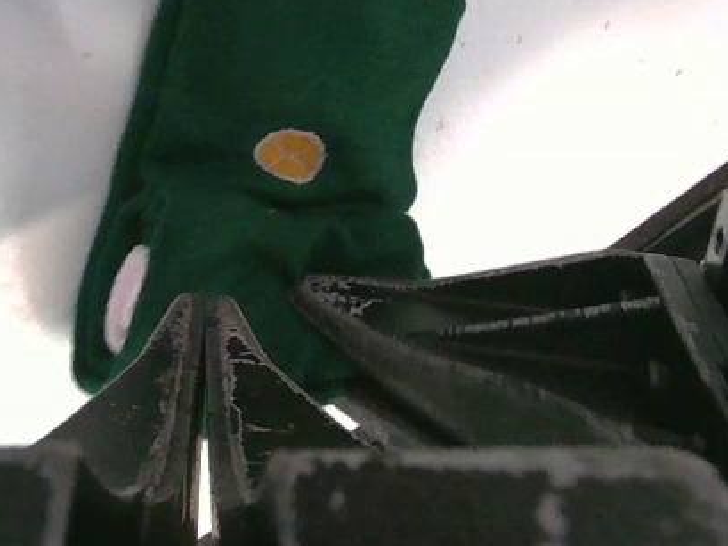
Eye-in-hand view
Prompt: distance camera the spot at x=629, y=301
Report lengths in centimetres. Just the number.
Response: 17.9

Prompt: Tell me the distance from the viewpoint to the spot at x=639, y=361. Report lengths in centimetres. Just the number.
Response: 16.4

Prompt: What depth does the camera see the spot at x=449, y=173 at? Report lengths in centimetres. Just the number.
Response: 23.9

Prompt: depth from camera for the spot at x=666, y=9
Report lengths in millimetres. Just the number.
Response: 280

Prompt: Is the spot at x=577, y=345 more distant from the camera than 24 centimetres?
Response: no

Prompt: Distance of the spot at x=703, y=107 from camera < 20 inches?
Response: yes

